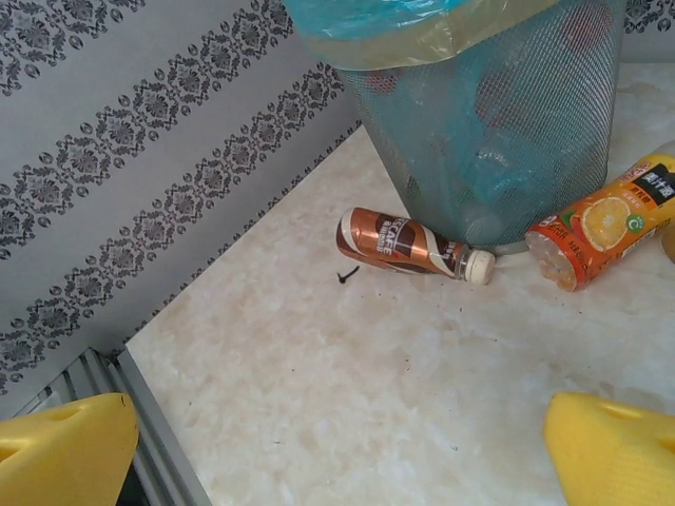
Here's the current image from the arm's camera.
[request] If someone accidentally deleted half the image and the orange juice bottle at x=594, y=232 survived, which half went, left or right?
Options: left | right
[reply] left
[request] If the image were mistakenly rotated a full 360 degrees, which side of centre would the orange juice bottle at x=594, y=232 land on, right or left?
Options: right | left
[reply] right
